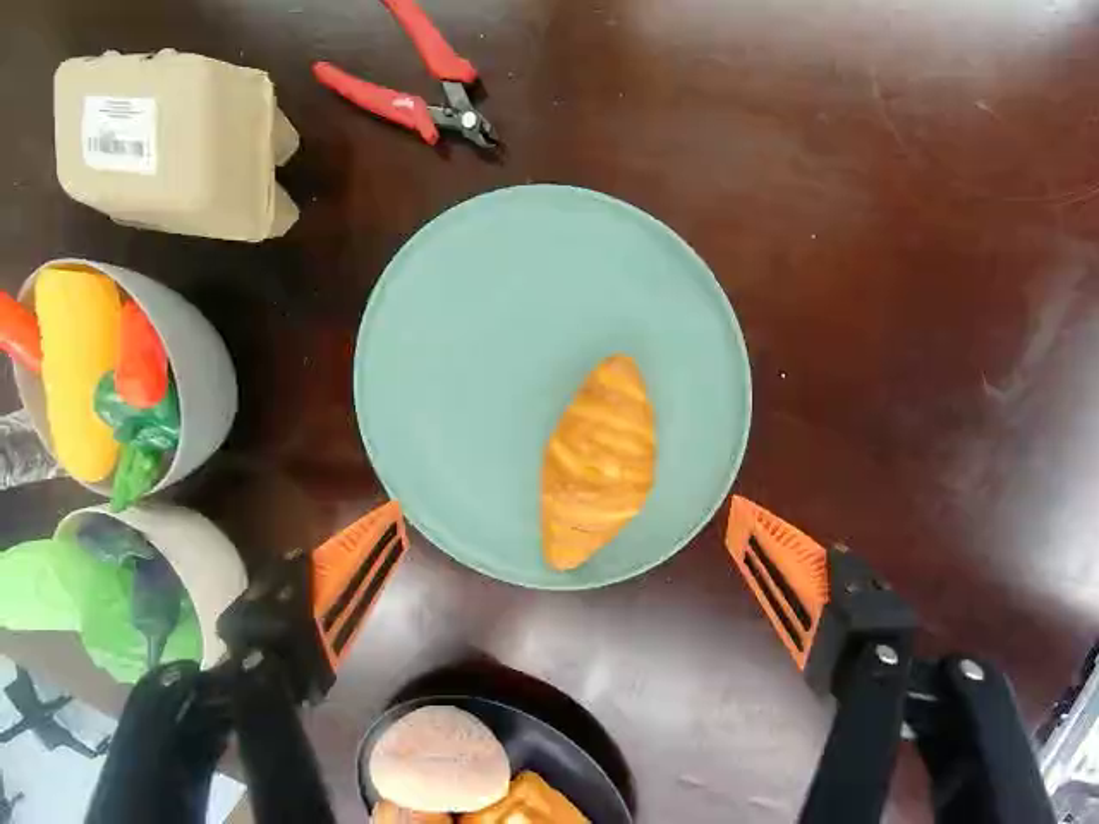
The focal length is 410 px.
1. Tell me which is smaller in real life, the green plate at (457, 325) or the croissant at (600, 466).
The croissant
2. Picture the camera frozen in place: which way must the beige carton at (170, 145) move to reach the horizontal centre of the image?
Right
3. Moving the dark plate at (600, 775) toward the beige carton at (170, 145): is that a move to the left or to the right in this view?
Left
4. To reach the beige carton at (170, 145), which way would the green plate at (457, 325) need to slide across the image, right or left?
Left
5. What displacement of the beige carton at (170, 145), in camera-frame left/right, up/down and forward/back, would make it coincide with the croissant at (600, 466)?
Right by 235 mm, down by 176 mm, forward by 15 mm
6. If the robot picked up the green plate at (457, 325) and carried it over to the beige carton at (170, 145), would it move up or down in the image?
Up
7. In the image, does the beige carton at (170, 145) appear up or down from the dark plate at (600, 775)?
Up
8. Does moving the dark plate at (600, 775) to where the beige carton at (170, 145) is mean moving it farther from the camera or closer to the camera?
Closer
